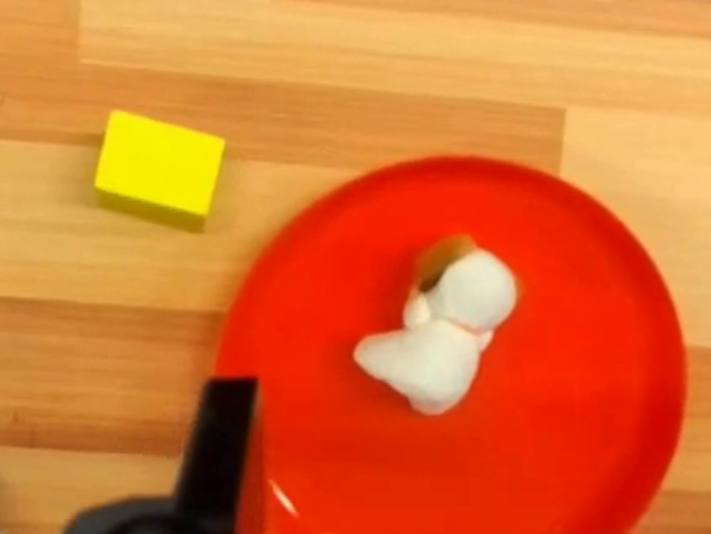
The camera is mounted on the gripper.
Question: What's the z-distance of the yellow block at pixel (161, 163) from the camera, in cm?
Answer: Its depth is about 42.7 centimeters.

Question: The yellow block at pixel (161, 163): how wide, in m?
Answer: I'd estimate 0.043 meters.

